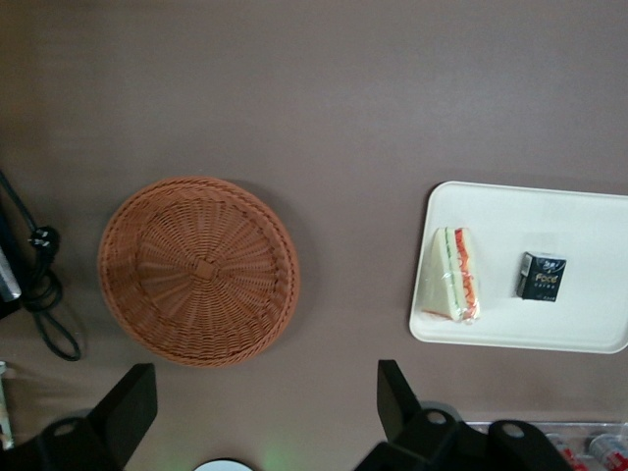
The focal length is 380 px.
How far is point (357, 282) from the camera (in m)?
0.613
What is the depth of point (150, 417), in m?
0.138
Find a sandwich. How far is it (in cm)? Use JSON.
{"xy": [451, 276], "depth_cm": 56.6}
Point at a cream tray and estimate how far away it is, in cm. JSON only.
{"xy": [589, 211], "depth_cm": 58.4}
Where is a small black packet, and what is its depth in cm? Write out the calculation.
Location: (542, 276)
Edge pixels: (538, 300), (545, 255)
Size in pixels = √((545 − 538)² + (300 − 255)²) = 46 px
Real size ≈ 7.2 cm
Depth = focal length × real size ÷ size in pixels = 380 × 7.2 ÷ 46 = 59.5 cm
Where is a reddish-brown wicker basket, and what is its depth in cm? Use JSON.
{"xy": [196, 270], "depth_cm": 58.9}
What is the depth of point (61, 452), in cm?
8.9
